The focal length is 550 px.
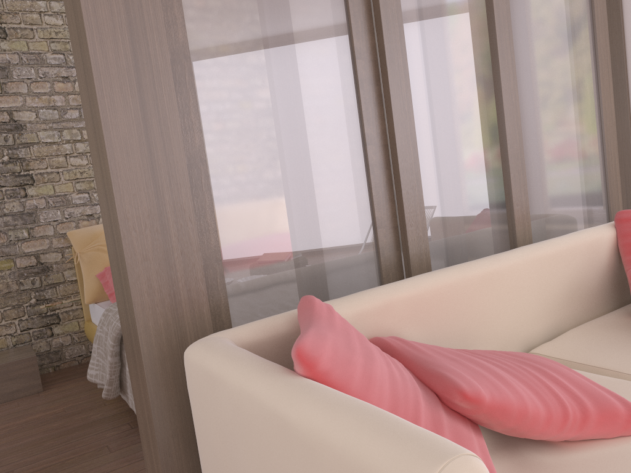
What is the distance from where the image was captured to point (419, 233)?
2011 millimetres

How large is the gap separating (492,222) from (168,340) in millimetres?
1405

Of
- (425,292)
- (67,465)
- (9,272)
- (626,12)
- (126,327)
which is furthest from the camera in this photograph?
(9,272)

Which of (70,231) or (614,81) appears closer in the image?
(614,81)

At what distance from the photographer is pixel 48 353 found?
3.89 metres

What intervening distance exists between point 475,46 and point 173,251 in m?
1.48

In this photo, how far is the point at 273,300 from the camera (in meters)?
1.75

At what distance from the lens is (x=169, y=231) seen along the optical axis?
145 cm

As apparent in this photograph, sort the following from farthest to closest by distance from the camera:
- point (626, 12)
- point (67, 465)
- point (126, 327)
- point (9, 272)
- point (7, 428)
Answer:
point (9, 272), point (626, 12), point (7, 428), point (67, 465), point (126, 327)

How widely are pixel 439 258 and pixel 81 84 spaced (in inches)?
53.3

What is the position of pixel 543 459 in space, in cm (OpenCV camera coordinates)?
(48, 47, 116)

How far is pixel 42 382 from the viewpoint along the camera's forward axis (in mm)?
3680

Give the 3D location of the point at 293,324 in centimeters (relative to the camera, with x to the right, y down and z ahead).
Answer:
(-6, 22, 140)

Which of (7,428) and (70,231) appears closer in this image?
(7,428)

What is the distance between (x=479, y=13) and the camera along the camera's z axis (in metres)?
2.18

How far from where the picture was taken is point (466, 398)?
1.08m

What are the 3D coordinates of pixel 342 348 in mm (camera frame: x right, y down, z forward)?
(54, 223, 1091)

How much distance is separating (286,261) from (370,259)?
1.13ft

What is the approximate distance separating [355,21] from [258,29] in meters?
0.38

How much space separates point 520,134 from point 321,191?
0.94 metres

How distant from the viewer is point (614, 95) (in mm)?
3609

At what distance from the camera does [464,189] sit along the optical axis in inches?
84.7
